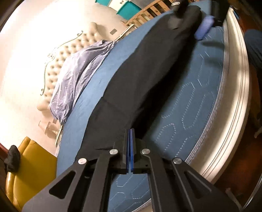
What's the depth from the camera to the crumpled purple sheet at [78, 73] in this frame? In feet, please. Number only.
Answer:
3.8
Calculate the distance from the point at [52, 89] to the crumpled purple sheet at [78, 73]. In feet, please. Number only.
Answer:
2.8
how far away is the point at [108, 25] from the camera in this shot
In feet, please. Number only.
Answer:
5.1
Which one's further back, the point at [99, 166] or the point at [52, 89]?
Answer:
point at [52, 89]
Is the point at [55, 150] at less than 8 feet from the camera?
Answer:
yes
